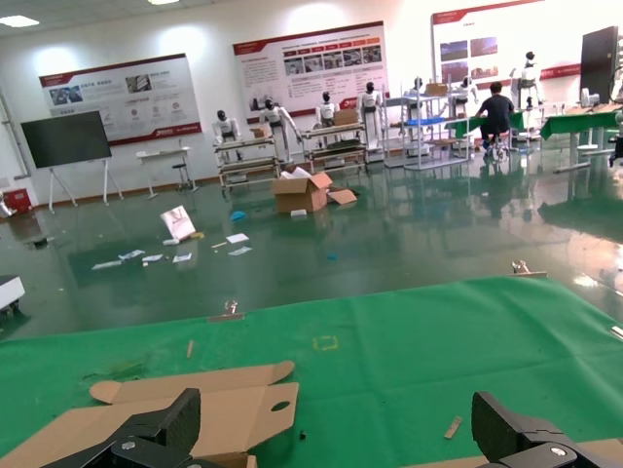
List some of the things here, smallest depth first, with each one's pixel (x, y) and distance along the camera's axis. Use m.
1. open brown cardboard box: [241, 408], 0.475 m
2. small cardboard scrap: [237, 238], 4.079 m
3. small cardboard scrap: [177, 220], 4.102 m
4. open brown cardboard box: [310, 194], 4.364 m
5. small cardboard scrap: [342, 197], 4.852 m
6. black display screen: [75, 137], 5.530 m
7. white humanoid robot: [529, 80], 6.009 m
8. white humanoid robot: [466, 87], 6.249 m
9. white humanoid robot: [226, 130], 6.385 m
10. white standing desk: [145, 158], 6.448 m
11. white humanoid robot: [276, 117], 6.504 m
12. white humanoid robot: [369, 101], 6.753 m

